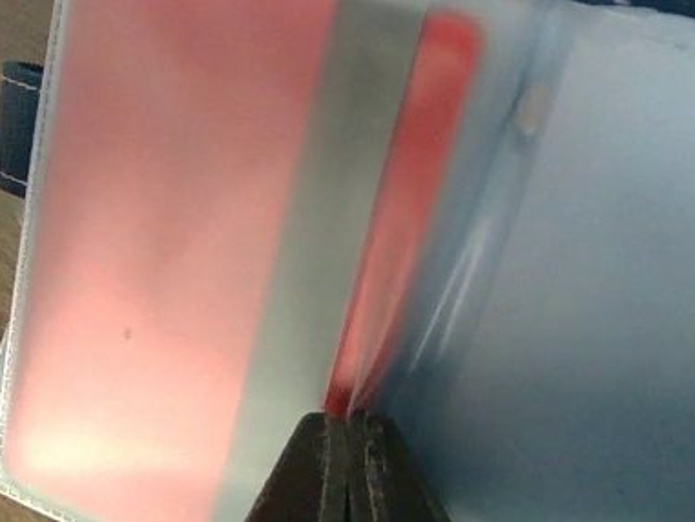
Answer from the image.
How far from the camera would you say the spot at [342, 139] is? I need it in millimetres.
87 mm

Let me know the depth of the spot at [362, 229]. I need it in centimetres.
8.9 cm

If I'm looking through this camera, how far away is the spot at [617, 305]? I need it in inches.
3.1 in

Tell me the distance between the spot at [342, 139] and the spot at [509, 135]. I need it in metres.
0.020 m

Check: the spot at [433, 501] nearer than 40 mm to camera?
no

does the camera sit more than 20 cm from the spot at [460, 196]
no

